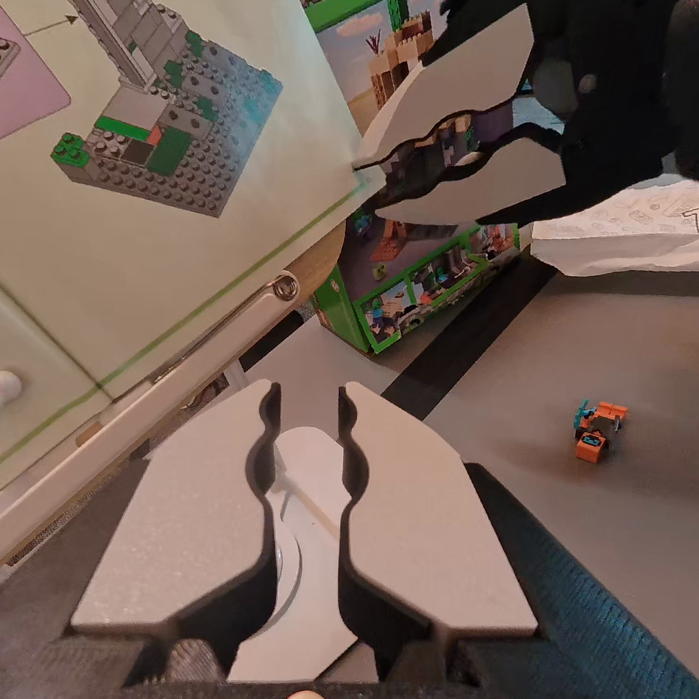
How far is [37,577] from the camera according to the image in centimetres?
5.9

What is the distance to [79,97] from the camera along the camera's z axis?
0.16 meters

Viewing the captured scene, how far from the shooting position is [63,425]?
150 millimetres

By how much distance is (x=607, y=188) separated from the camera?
8.22 inches

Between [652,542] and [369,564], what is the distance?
243 mm

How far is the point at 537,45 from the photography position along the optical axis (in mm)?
194

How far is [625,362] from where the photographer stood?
1.110ft

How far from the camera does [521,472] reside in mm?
288

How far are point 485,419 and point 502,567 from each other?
270mm

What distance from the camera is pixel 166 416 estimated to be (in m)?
0.16

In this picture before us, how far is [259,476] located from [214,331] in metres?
0.10

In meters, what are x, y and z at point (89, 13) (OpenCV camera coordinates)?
(-0.092, -0.115, 0.168)

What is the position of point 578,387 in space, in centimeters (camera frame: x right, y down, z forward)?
(16.3, 3.2, 33.1)

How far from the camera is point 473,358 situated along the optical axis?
0.38 metres

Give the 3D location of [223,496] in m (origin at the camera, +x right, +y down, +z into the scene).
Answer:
(-0.024, 0.029, 0.079)

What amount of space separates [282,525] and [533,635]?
253mm
